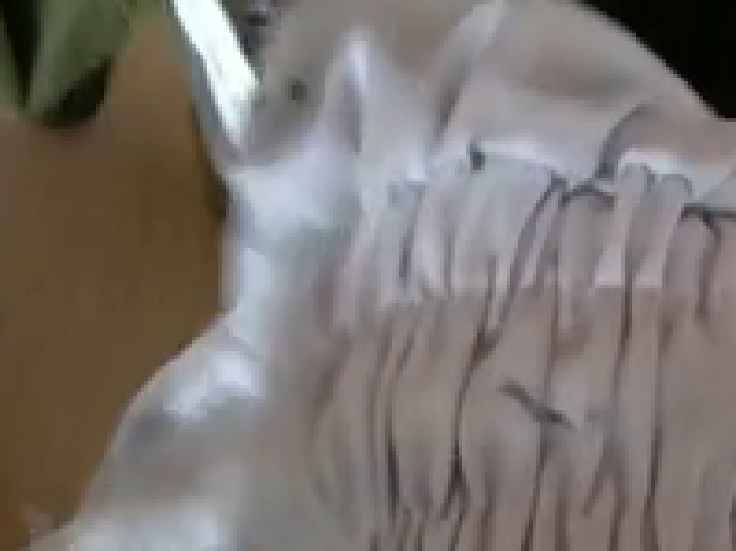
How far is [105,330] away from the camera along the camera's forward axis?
63.5cm

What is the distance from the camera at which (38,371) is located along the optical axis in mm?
631

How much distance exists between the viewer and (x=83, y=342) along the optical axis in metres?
0.634

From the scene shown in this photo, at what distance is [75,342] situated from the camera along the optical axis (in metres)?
0.633
